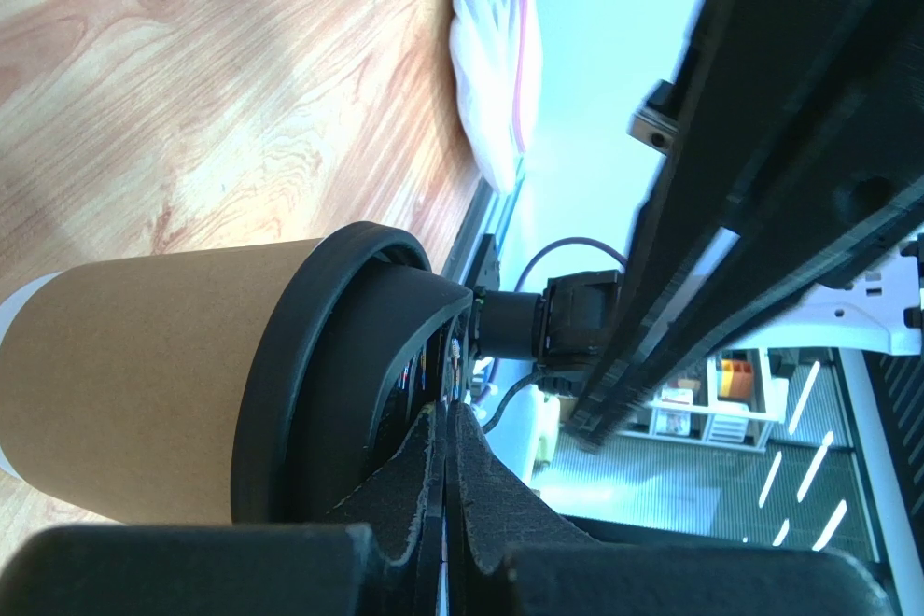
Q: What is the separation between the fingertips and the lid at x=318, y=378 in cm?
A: Close to 4.5 centimetres.
